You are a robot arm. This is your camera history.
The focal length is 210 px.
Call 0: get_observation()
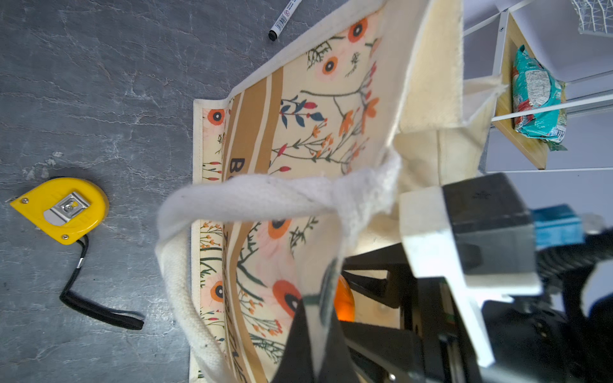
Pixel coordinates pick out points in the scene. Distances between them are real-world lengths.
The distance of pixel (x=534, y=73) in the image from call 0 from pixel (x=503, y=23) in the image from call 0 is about 10.4 centimetres.
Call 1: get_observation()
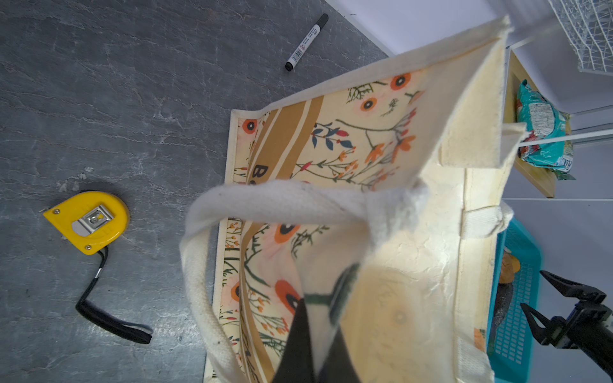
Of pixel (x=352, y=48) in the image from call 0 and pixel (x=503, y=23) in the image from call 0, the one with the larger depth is pixel (x=503, y=23) in the image from call 0.
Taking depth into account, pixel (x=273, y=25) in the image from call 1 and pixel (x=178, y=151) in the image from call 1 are 25.0 centimetres apart.
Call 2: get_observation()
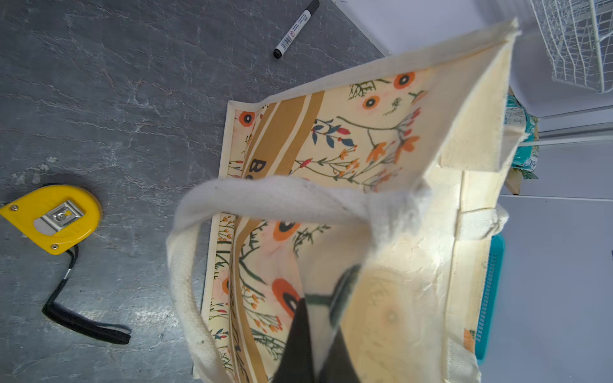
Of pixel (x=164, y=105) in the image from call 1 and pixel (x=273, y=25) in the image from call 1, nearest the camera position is pixel (x=164, y=105) in the image from call 1.
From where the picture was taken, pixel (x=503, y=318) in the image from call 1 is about 61.5 centimetres away.
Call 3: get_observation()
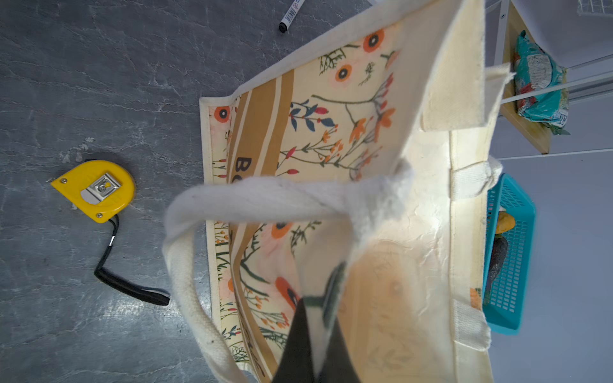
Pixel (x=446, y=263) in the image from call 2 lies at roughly 24.8 centimetres from the camera.
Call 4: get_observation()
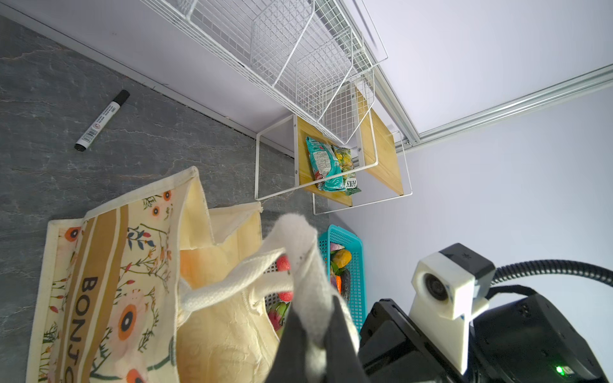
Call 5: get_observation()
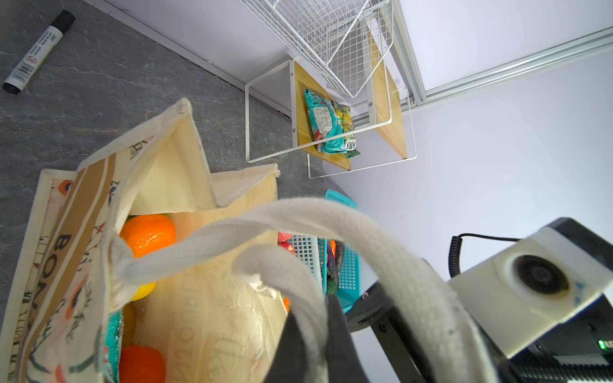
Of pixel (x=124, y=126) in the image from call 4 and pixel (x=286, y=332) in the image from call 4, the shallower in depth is pixel (x=286, y=332) in the image from call 4.
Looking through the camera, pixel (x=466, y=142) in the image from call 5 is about 68.3 centimetres away.
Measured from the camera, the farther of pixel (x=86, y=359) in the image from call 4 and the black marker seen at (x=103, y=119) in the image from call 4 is the black marker seen at (x=103, y=119) in the image from call 4.
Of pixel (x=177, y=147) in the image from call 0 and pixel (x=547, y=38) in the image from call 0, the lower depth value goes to pixel (x=177, y=147) in the image from call 0.
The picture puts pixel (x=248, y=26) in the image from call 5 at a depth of 44.2 centimetres.
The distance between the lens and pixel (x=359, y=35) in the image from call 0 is 11.5 centimetres.
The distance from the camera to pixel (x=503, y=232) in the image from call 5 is 62.9 centimetres.
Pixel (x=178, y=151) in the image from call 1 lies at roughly 29.1 centimetres from the camera.
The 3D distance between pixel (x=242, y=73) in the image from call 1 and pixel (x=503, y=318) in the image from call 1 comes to 88.6 centimetres.
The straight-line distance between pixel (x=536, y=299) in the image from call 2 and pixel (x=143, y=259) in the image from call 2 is 92.9 centimetres.
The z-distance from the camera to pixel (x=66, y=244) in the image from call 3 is 23.9 centimetres.
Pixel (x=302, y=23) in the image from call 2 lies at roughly 36.6 centimetres from the camera.
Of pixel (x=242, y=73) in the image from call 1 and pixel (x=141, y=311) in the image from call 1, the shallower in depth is pixel (x=141, y=311) in the image from call 1.
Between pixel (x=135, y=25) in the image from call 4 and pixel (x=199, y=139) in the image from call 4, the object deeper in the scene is pixel (x=199, y=139) in the image from call 4.
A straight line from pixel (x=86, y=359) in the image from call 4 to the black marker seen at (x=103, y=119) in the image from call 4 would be 34.8 centimetres long.
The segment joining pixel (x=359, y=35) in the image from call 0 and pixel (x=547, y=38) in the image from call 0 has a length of 62.5 centimetres.
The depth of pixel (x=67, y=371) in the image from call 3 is 24.0 centimetres.
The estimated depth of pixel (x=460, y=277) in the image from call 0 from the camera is 9.0 centimetres.
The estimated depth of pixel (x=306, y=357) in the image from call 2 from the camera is 6.1 centimetres.
